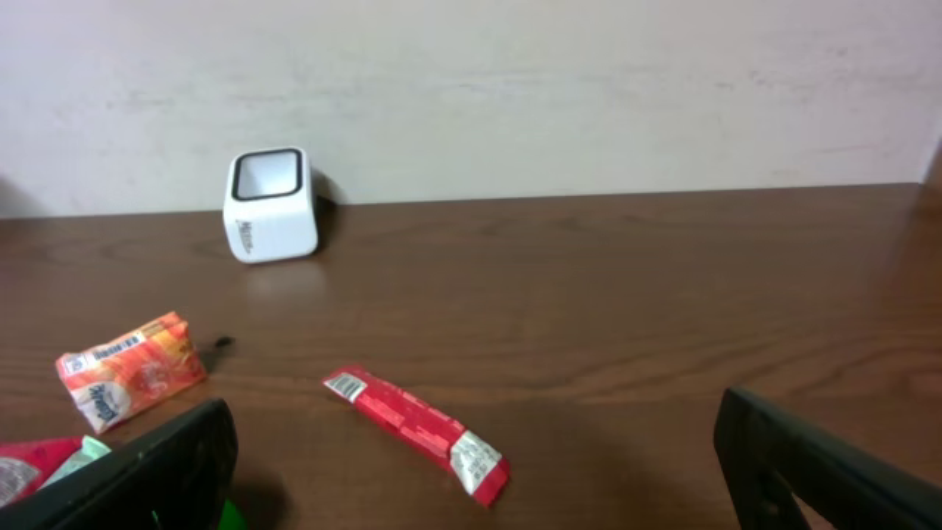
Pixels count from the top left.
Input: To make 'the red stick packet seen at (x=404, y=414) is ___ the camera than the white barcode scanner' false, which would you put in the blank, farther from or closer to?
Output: farther from
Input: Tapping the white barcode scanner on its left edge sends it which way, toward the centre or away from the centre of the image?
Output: toward the centre
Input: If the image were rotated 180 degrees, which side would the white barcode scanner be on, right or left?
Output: right
